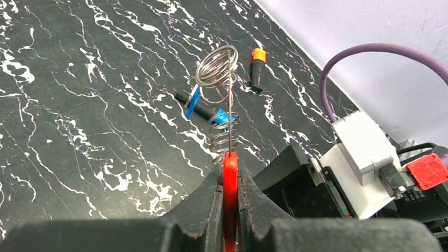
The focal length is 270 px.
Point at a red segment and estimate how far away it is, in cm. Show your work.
Pixel: (427, 169)
Edges: (414, 178), (443, 164)
Apparent span = √((443 − 414)² + (178 − 164)²) = 32 px
Real span ≈ 2.0 cm
Distance from the camera = focal length × real span ÷ apparent span = 270 × 2.0 ÷ 32 = 16.9 cm
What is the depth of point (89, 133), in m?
0.354
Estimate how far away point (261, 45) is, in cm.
60.5
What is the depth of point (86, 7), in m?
0.449
